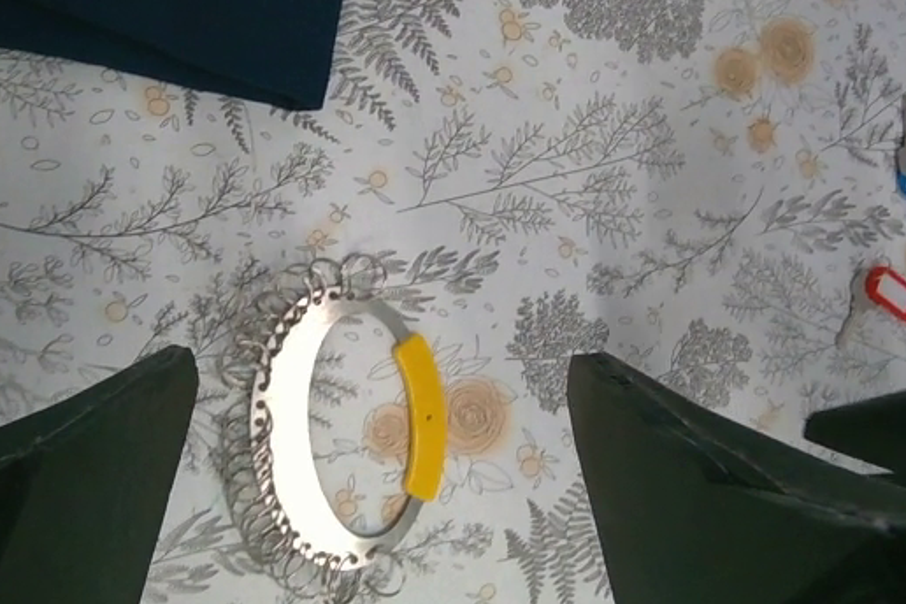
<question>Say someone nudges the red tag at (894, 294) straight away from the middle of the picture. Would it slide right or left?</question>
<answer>right</answer>
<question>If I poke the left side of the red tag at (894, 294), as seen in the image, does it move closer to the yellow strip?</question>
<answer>no</answer>
